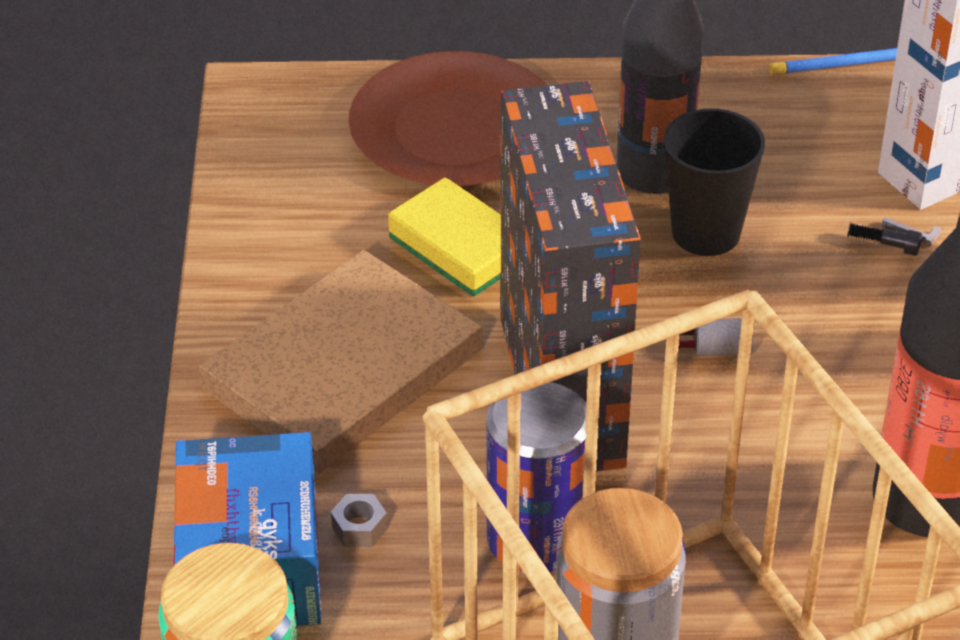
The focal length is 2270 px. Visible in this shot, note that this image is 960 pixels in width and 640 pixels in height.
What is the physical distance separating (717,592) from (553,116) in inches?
12.96

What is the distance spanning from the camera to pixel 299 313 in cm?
162.8

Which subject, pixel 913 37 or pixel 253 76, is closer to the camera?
pixel 913 37

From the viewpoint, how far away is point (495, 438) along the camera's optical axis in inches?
55.58

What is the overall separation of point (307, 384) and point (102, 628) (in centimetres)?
110.9

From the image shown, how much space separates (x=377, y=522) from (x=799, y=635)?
0.933 ft

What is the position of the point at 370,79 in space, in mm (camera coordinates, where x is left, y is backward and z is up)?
(89, -1836, 195)

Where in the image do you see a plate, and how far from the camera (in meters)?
(437, 116), 1.818 meters

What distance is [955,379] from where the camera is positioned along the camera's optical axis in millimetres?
1402

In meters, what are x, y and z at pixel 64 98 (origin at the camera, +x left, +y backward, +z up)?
(0.603, -3.285, 0.321)

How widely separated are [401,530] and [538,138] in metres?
0.277

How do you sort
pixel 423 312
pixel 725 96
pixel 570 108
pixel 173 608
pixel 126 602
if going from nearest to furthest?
pixel 173 608 → pixel 570 108 → pixel 423 312 → pixel 725 96 → pixel 126 602

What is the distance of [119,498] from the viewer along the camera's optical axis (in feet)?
8.976

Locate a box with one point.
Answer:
(253, 505)

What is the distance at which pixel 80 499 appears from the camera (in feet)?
8.974

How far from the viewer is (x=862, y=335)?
1.644 metres

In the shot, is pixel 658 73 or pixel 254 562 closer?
pixel 254 562

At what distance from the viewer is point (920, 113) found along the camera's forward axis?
1.692m

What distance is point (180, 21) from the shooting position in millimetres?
3416
